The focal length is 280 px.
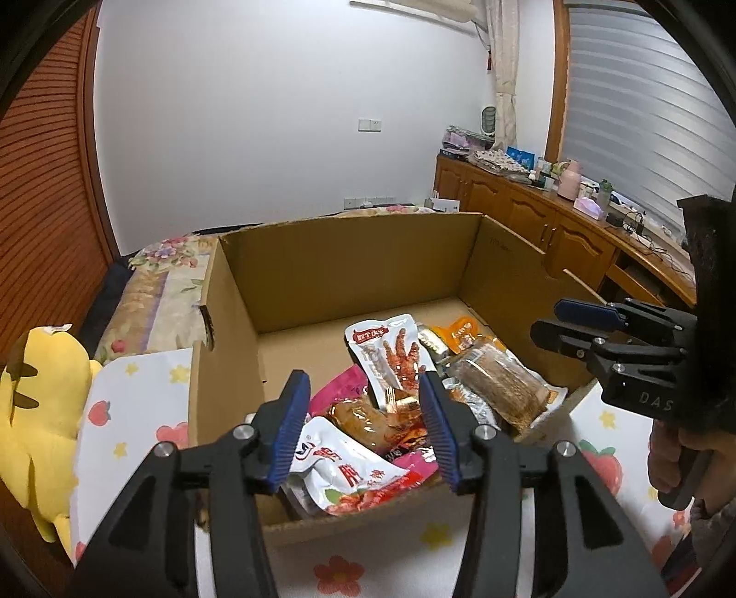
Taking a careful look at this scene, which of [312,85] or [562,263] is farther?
[312,85]

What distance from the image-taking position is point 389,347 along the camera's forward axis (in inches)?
10.97

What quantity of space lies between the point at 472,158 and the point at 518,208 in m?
0.539

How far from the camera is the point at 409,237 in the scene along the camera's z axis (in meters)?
0.303

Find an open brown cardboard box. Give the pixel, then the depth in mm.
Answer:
[350,267], 298 mm

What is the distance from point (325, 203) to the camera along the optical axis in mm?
1980

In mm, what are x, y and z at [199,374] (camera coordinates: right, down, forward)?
(-79, 33, 115)

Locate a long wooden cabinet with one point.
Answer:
(552, 221)

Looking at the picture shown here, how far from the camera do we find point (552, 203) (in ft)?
3.797

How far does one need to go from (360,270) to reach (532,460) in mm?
263

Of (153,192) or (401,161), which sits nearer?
(153,192)

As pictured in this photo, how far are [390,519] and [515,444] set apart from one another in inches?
6.11

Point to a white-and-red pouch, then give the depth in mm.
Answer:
[341, 479], 143 mm

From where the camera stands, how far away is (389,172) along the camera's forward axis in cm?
199.3

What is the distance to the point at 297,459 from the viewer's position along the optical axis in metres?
0.154

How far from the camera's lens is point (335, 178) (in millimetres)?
1882

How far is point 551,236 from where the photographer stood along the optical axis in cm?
121.8

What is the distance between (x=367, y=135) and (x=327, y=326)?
6.181 ft

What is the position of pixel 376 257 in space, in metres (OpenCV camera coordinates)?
(0.011, -0.052, 0.302)

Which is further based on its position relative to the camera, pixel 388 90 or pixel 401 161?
pixel 401 161
